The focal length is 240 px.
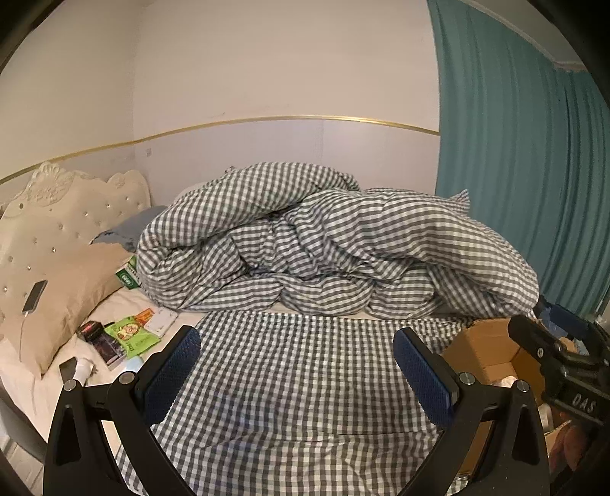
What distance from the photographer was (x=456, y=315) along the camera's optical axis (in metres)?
0.548

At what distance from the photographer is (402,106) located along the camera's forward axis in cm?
104.7

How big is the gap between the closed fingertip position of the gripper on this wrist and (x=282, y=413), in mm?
349

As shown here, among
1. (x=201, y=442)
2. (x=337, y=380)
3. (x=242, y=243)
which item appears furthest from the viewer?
(x=242, y=243)

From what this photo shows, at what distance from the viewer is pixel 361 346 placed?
52.5 cm

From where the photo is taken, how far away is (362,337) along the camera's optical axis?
0.549 m

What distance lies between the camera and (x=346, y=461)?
0.277 m

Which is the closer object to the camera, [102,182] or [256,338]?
[256,338]

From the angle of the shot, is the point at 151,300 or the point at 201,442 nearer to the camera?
the point at 201,442

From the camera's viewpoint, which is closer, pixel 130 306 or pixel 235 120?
pixel 130 306

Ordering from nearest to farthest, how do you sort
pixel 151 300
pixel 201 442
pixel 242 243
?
pixel 201 442
pixel 242 243
pixel 151 300

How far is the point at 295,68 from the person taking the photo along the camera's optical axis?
102.0 cm

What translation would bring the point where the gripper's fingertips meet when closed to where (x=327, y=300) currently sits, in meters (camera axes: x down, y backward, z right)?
(0.067, -0.483, 0.082)

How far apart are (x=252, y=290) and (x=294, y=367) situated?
24.2 cm

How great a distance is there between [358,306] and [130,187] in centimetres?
155.4

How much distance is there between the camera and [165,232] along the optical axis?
487 millimetres

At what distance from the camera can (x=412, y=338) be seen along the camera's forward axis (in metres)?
0.097

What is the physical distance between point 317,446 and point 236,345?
12.35 inches

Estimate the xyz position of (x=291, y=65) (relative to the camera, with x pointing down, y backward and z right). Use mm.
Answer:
(-1132, -1011, -25)

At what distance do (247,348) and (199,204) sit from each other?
0.357m

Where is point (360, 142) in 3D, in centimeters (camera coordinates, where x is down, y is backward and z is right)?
(-68.5, -119.7, 36.9)

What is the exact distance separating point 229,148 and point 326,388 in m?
1.370

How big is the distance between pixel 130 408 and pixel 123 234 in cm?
129.9

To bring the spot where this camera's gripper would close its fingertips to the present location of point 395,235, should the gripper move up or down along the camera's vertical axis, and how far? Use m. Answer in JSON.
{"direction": "up", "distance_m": 0.093}

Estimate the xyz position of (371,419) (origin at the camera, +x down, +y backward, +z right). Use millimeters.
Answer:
(294, -352, 141)

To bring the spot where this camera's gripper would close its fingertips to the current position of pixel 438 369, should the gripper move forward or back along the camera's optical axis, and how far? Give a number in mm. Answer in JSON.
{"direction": "back", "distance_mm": 57}

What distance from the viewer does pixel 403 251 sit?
0.506 m
